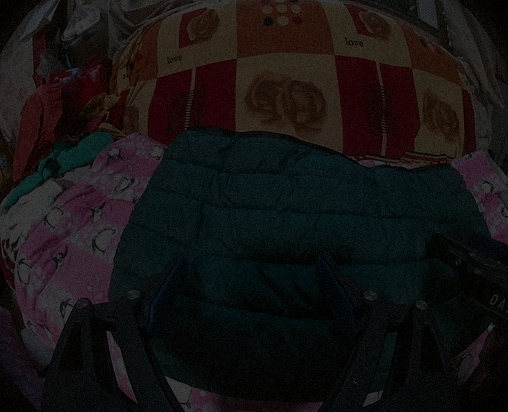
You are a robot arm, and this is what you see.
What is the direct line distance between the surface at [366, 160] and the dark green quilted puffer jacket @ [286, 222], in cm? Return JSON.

{"answer_cm": 38}

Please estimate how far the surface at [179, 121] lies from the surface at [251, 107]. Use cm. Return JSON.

{"answer_cm": 20}

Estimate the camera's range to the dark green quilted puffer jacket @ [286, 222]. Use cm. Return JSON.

{"answer_cm": 15}

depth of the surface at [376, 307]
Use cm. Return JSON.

{"answer_cm": 6}

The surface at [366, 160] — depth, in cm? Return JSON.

{"answer_cm": 41}

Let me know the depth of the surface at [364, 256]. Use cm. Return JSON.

{"answer_cm": 12}

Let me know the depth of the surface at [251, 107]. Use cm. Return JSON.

{"answer_cm": 44}

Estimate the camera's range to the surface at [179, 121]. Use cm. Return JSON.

{"answer_cm": 47}

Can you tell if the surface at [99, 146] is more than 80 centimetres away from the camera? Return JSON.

{"answer": false}

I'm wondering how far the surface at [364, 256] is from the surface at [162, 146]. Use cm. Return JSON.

{"answer_cm": 51}

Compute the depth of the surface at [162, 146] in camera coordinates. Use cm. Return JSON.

{"answer_cm": 47}

